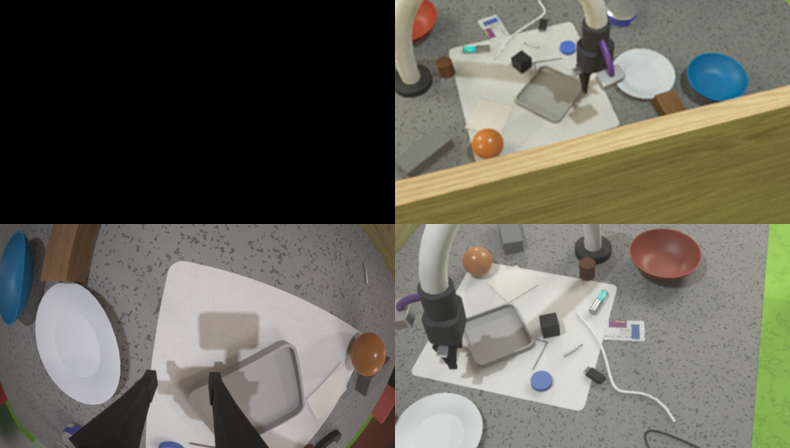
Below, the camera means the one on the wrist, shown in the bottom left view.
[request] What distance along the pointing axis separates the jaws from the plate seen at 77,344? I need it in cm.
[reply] 3.8
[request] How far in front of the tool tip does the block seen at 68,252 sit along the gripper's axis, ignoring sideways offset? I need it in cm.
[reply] 1.7
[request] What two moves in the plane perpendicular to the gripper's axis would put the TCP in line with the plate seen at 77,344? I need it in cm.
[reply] 13.5 to the left / 1.2 up
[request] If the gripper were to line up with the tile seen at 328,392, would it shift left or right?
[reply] right
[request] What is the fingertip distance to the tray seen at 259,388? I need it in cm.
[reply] 10.1
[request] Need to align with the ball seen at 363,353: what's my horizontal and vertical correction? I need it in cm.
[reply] 23.8 to the right / 0.8 up
